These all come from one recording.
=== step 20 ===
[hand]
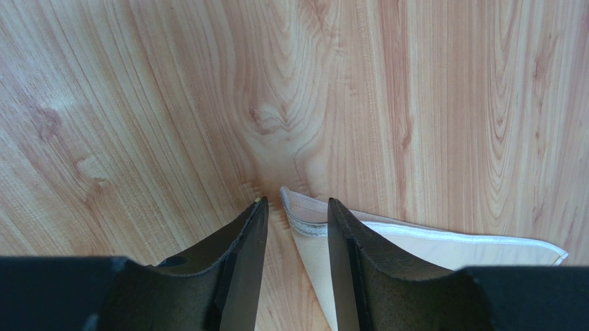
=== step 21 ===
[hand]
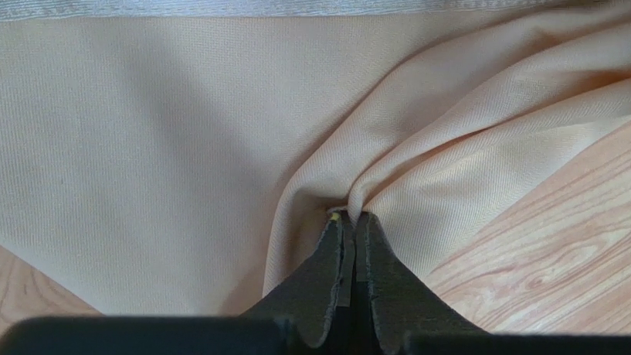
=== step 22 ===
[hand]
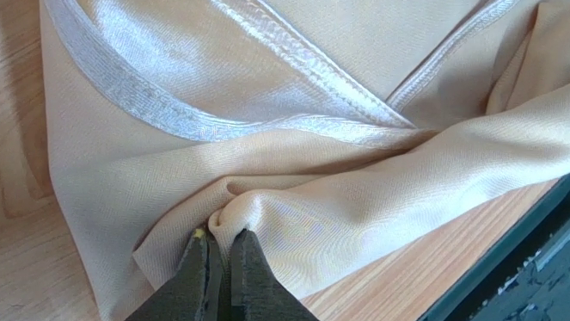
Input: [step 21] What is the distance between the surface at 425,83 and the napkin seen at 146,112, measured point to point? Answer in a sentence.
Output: A string stretched from the surface at 425,83 to the napkin seen at 146,112 would measure 7.7 cm.
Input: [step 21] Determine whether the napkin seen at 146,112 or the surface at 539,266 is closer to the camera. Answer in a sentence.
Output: Checking the napkin seen at 146,112 against the surface at 539,266, the one with less depth is the napkin seen at 146,112.
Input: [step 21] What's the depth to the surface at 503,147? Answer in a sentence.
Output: The surface at 503,147 lies at roughly 14.0 cm from the camera.
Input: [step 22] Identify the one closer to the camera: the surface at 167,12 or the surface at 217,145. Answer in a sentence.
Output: For the surface at 167,12 versus the surface at 217,145, closer to the camera is the surface at 167,12.
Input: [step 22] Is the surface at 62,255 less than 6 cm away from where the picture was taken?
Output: no
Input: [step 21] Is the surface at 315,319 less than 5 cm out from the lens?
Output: no
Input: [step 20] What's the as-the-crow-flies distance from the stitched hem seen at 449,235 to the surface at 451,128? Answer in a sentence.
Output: The estimated distance from the surface at 451,128 to the stitched hem seen at 449,235 is 9.5 cm.
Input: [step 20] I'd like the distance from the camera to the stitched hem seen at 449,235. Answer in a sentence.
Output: Relative to the camera, the stitched hem seen at 449,235 sits at a depth of 25.4 cm.
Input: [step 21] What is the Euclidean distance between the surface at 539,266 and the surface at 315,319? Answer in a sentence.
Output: A string stretched from the surface at 539,266 to the surface at 315,319 would measure 13.4 cm.
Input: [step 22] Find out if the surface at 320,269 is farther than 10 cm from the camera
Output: yes
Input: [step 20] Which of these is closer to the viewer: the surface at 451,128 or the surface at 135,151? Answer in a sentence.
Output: Of the surface at 451,128 and the surface at 135,151, the camera is closer to the surface at 135,151.
